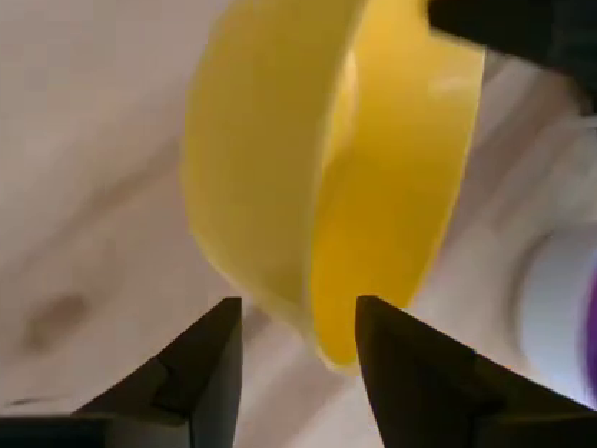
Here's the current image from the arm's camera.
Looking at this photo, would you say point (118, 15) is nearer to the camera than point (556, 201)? yep
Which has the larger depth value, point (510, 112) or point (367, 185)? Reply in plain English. Point (510, 112), it's more distant.
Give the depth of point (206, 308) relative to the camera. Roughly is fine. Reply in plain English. Its depth is about 24 centimeters.
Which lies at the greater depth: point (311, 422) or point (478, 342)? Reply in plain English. Point (478, 342) is farther.
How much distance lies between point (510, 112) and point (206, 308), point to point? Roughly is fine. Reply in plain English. It's about 28 centimeters.
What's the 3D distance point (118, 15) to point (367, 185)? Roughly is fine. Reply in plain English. Close to 14 centimeters.
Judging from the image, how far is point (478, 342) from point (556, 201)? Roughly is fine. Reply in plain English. roughly 15 centimeters
